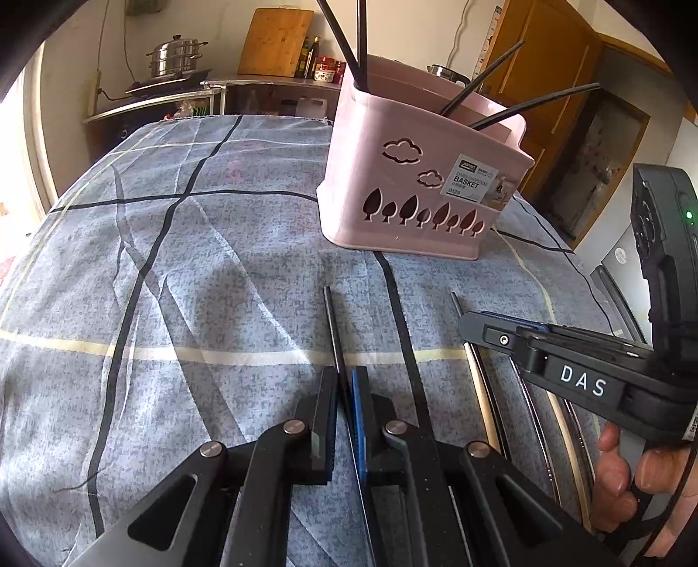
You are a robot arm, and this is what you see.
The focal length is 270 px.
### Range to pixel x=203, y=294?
Approximately 13.6 centimeters

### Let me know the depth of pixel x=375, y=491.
Approximately 9.7 centimeters

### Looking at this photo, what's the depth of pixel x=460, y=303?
Approximately 18.2 centimeters

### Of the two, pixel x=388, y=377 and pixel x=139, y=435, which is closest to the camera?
Pixel x=139, y=435

